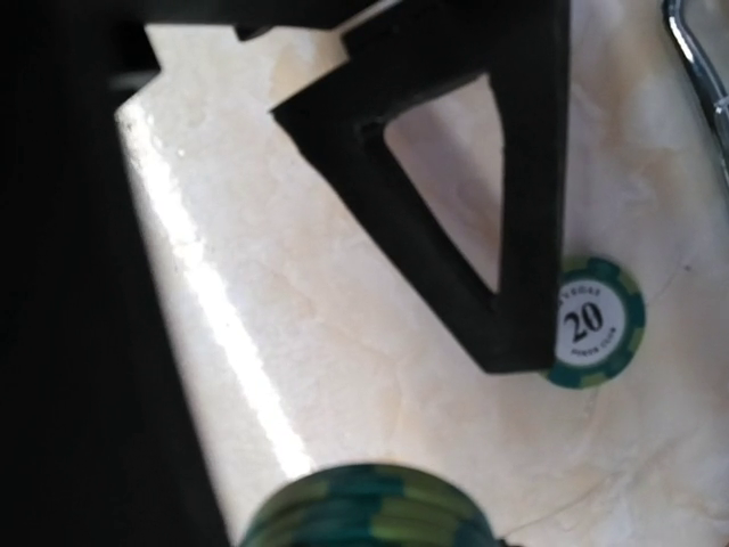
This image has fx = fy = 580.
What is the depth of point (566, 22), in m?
0.100
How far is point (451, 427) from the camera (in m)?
0.179
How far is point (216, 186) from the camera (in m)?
0.173
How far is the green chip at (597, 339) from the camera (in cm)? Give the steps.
Actual span ≈ 3.8 cm
Edges: (590, 387), (609, 263)
Span in pixels = √((609 − 590)² + (387 − 263)²) = 125 px
Depth = focal length × actual span / span in pixels = 580 × 3.8 / 125 = 17.6 cm
